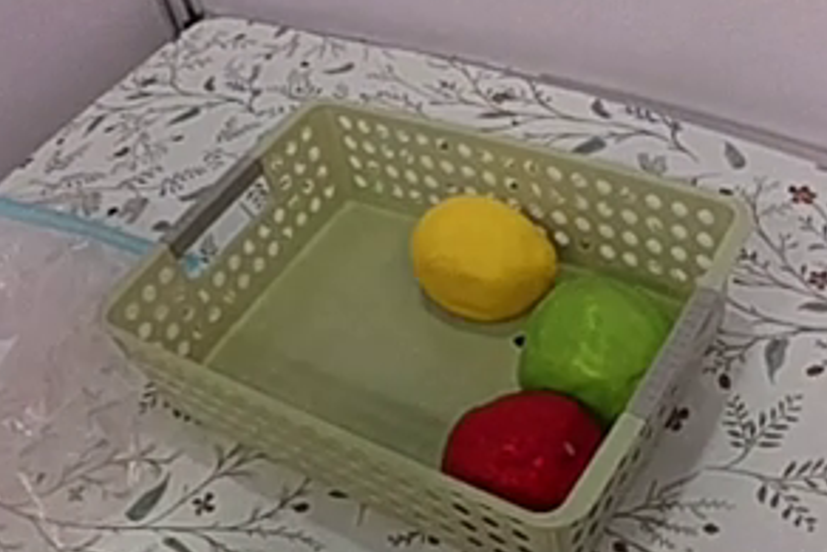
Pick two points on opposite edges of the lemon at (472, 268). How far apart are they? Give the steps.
Physical size ≈ 6.8 cm
Edge pixels: (441, 307), (517, 212)
Size in the image = √((517 − 441)² + (307 − 212)²) = 122 px
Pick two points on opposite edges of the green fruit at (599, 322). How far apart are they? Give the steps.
Physical size ≈ 5.8 cm
Edge pixels: (570, 395), (616, 283)
Size in the image = √((616 − 570)² + (395 − 283)²) = 121 px
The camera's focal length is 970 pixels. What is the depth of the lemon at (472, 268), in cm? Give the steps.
Distance = focal length × physical size ÷ size in the image = 970 × 6.8 ÷ 122 = 54.1 cm
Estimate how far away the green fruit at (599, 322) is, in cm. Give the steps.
Distance = focal length × physical size ÷ size in the image = 970 × 5.8 ÷ 121 = 46.5 cm
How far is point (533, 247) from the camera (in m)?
0.51
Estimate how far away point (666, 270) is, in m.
0.52
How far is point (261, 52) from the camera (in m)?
0.80
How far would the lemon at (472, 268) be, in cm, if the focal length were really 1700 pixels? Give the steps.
Distance = focal length × physical size ÷ size in the image = 1700 × 6.8 ÷ 122 = 94.8 cm
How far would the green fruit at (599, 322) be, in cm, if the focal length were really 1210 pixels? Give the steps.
Distance = focal length × physical size ÷ size in the image = 1210 × 5.8 ÷ 121 = 58.0 cm
